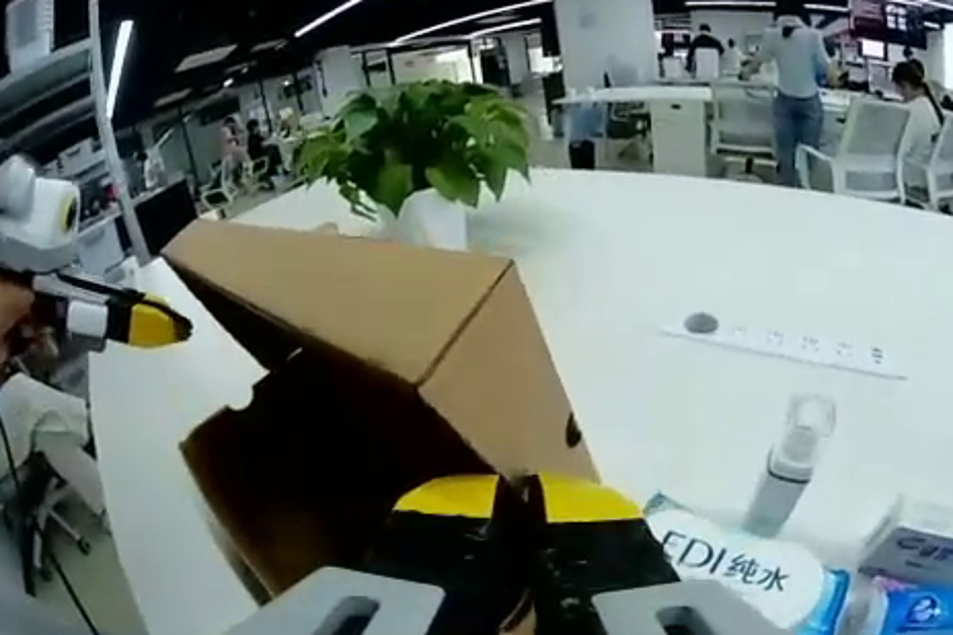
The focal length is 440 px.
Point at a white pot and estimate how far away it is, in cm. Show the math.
Location: (432, 222)
Opposite edges: (383, 219), (465, 219)
Size in the image = 465 - 383 = 82 px
True size: about 13.8 cm
Distance = focal length * true size / size in the image = 440 * 13.8 / 82 = 74.0 cm
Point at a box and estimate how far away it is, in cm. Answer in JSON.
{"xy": [337, 428], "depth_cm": 33.2}
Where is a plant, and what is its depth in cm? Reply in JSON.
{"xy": [442, 136], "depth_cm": 62.0}
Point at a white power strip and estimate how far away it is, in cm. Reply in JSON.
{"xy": [701, 327], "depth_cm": 45.2}
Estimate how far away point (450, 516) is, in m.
0.08
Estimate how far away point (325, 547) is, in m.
0.25
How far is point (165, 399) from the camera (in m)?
0.44
